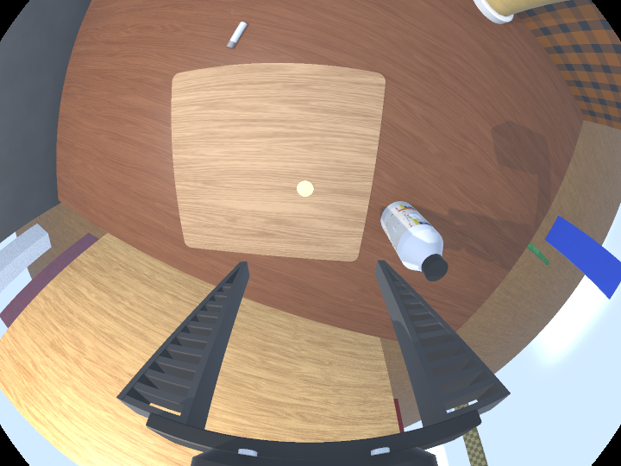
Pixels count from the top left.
Is the battery at (236, 34) or point (286, 318) the nearer one?
The battery at (236, 34).
Estimate the distance between the camera and the bottle at (414, 240). Round it. Write numbers in words.
Twenty-five centimetres.
What is the distance between the camera and the coin at (304, 188)? Round it. Write numbers in words.
Thirty-three centimetres.
Camera distance of point (359, 370)? Round it. Write numbers in words.
Sixty-seven centimetres.
depth of point (63, 289)
Round it. Write numbers in words.
Thirty-seven centimetres.
